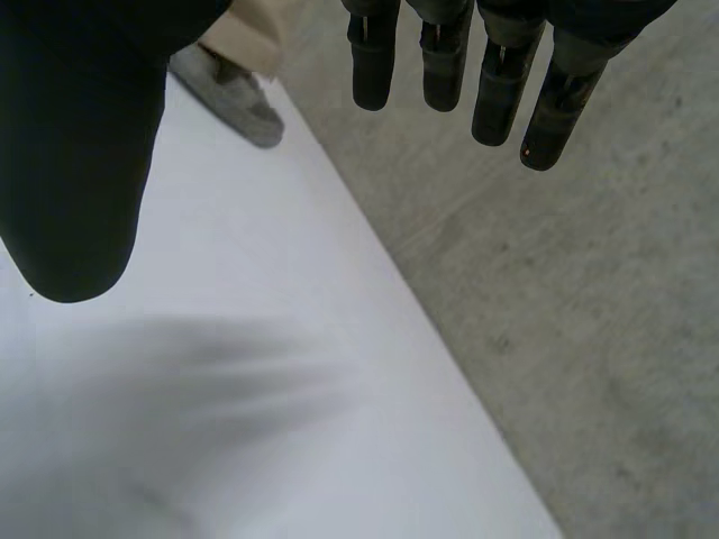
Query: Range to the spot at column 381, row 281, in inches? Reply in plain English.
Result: Looking through the camera, the spot at column 381, row 281 is about 23.6 inches away.
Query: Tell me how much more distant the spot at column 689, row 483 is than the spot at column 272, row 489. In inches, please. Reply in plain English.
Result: Behind the spot at column 272, row 489, at a greater camera distance, sits the spot at column 689, row 483, by 10.3 inches.
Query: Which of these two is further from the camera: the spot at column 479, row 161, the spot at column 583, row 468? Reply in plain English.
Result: Of the two, the spot at column 479, row 161 and the spot at column 583, row 468, the farther is the spot at column 479, row 161.
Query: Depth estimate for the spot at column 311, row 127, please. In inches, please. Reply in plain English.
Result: From the lens, the spot at column 311, row 127 is about 32.6 inches away.
